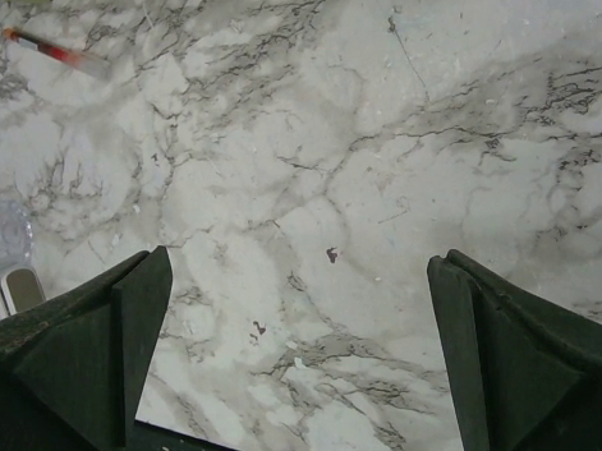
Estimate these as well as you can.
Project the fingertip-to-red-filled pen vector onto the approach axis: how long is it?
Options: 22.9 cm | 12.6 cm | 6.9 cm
22.9 cm
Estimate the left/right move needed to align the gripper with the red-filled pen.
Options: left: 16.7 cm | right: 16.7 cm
left: 16.7 cm
